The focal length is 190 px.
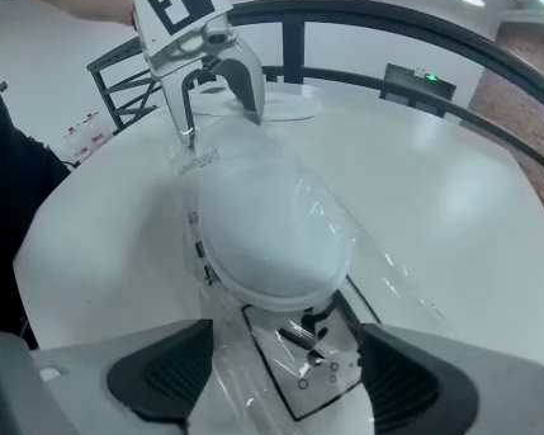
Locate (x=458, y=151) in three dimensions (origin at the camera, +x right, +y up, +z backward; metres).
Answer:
(0.302, 0.113, -0.224)

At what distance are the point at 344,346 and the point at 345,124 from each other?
0.288 m

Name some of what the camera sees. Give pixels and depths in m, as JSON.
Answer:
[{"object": "black-lined printed label", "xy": [303, 365], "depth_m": 0.093}]

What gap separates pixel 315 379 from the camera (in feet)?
0.288

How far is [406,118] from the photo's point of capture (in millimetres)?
287

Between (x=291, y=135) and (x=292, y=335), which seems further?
(x=291, y=135)

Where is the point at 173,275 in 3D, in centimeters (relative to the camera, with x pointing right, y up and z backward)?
(-7.8, -4.5, -13.7)

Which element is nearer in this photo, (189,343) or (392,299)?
(189,343)

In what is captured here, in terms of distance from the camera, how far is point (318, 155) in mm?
220

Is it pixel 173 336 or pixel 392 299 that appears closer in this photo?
pixel 173 336

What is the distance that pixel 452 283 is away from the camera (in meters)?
0.111

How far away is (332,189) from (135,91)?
2749 millimetres

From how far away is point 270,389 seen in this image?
87mm

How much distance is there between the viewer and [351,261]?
13.4 centimetres

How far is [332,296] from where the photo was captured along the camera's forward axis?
119 millimetres

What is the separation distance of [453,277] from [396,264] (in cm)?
5.5

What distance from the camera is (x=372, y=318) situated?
0.107 metres

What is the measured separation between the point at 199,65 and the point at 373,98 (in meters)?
0.351
